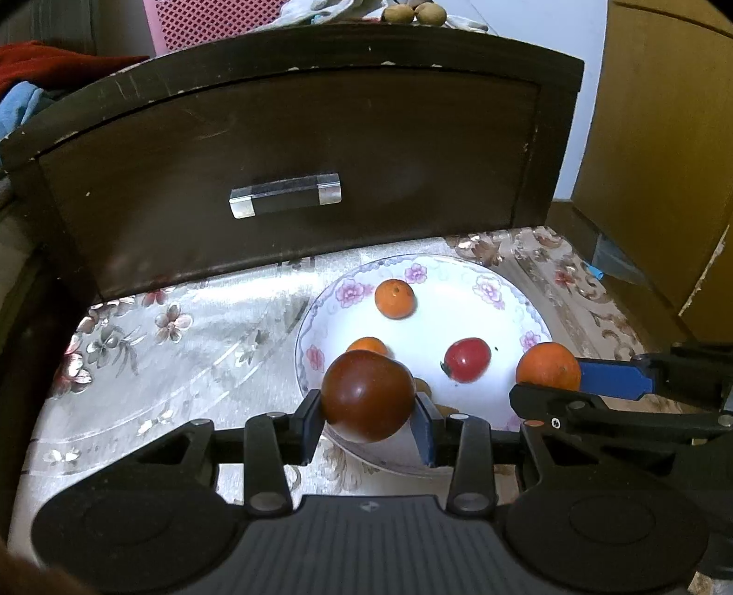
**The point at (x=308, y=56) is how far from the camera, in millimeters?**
~199 millimeters

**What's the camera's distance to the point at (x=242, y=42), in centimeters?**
~18.0 centimeters

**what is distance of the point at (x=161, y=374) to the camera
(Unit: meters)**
~0.249 meters

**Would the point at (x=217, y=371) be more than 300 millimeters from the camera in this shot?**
no

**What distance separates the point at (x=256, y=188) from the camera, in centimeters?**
~26.1 centimeters

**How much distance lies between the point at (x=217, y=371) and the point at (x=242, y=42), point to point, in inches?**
~9.8 inches

